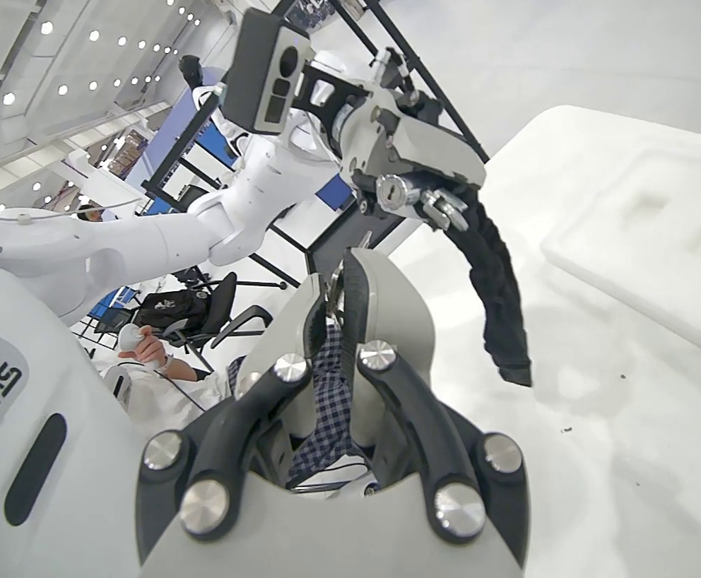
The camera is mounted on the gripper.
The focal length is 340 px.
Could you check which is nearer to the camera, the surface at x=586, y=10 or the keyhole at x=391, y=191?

The keyhole at x=391, y=191

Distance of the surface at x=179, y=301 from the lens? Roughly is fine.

2.2 meters

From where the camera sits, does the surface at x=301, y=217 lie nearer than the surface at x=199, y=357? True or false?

False

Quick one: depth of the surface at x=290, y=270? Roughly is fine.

2.6 meters

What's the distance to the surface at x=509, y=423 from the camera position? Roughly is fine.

0.4 meters

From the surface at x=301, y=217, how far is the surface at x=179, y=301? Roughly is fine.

1.3 meters

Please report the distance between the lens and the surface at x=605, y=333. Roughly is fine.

0.4 meters

